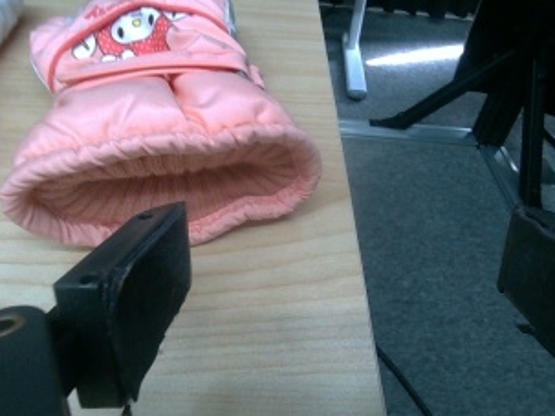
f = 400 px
Pixel (425, 391) — depth? [m]
0.723m

I need to know: is pixel (504, 127) nearer the camera than the printed pink glove located at (163, 143) is? Answer yes or no.
no

Find the distance between pixel (315, 383) and the camera. [m]
0.119m

How far into the scene is pixel (526, 193), counting from the camera? [m]
1.034m

From this vantage point, how far off is pixel (436, 103)? [m]
1.180m

Determine the distance from pixel (425, 391) to the printed pink glove located at (163, 143). [m]
0.768m

